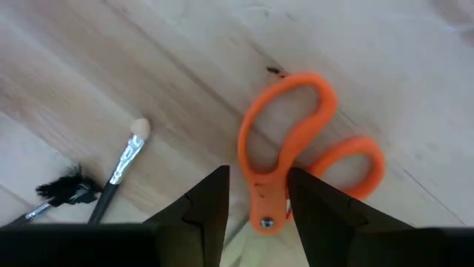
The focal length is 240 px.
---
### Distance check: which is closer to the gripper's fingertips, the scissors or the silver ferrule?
The scissors

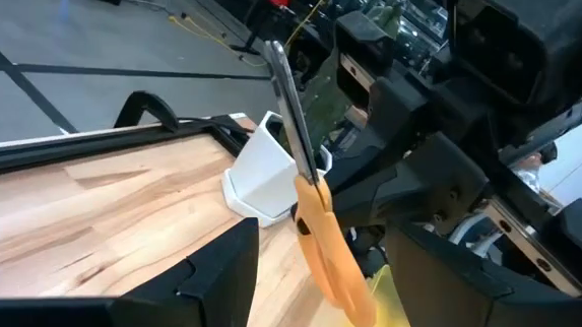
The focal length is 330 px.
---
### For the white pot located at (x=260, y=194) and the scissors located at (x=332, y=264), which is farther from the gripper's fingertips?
The white pot

